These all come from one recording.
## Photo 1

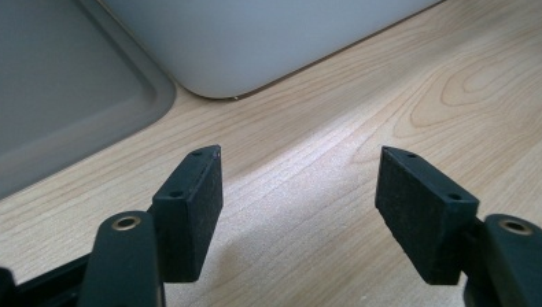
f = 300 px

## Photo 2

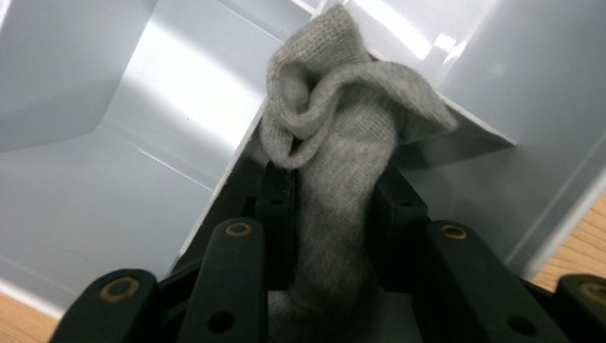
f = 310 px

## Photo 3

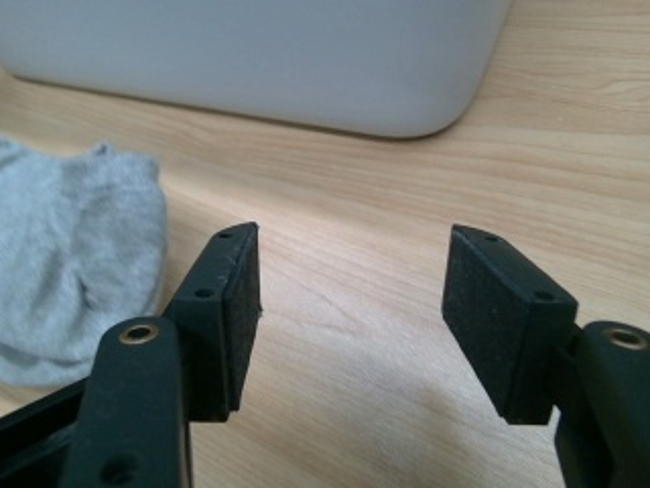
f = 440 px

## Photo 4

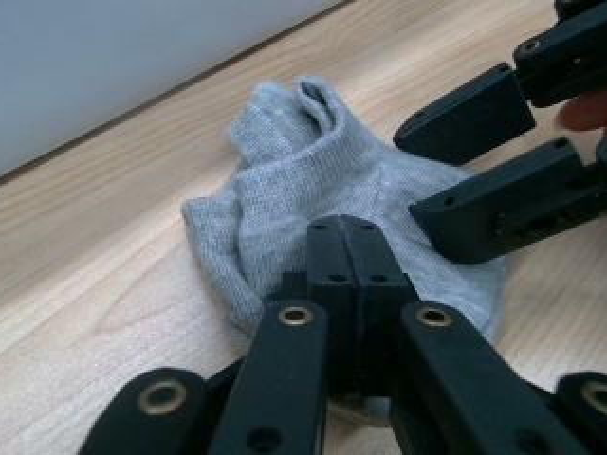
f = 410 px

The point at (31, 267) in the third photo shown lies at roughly 147 mm from the camera.
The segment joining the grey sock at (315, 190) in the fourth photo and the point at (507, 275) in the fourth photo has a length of 69 mm.
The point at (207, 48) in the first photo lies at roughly 135 mm from the camera.
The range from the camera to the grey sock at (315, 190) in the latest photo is 103 mm.
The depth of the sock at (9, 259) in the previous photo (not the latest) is 151 mm.
